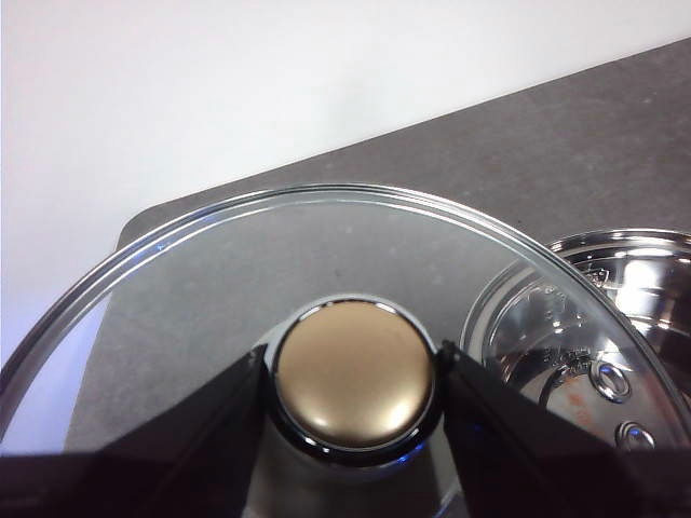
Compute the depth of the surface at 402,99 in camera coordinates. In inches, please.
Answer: 31.6 inches
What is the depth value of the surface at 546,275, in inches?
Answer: 7.7 inches
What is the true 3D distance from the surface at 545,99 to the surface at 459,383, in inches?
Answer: 31.8 inches
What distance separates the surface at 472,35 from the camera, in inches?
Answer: 29.5 inches
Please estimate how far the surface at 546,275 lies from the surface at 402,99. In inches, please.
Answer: 26.1 inches
